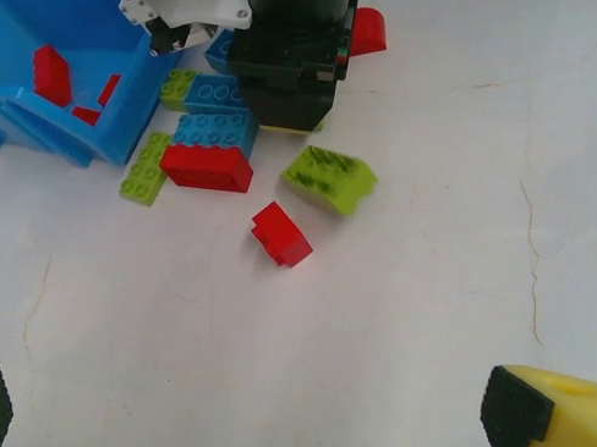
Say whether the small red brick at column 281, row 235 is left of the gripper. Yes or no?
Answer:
No
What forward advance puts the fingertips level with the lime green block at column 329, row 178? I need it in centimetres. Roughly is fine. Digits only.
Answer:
21
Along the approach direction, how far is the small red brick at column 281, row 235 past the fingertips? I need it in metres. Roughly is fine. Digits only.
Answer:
0.20
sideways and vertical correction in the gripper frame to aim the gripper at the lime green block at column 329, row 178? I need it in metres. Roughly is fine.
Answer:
0.06 to the right; 0.04 down
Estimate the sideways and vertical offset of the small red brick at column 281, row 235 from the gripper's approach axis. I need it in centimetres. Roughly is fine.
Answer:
3 to the right; 7 down
